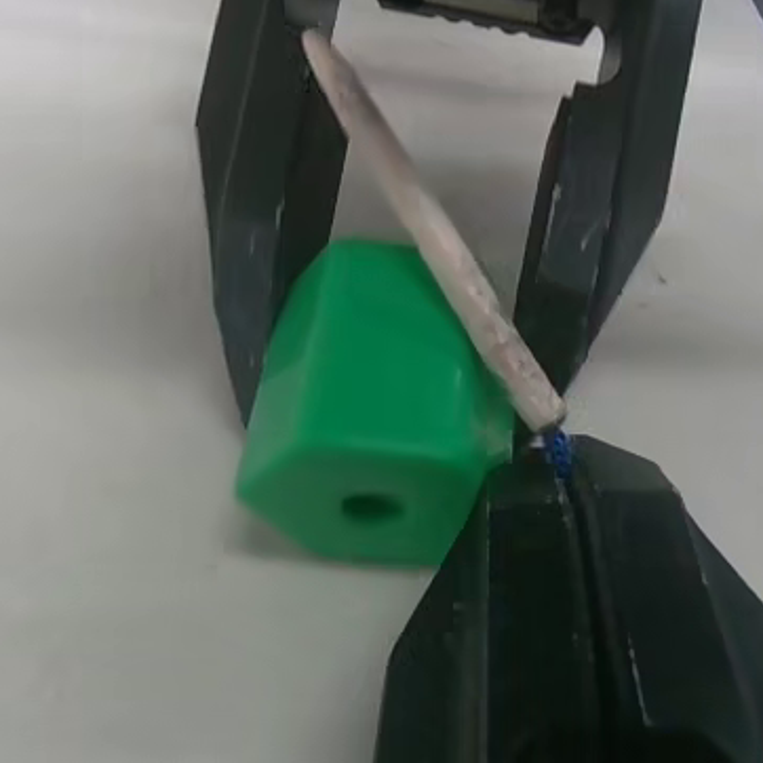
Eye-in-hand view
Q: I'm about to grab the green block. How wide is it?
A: 3.0 cm
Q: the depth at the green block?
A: 8.6 cm
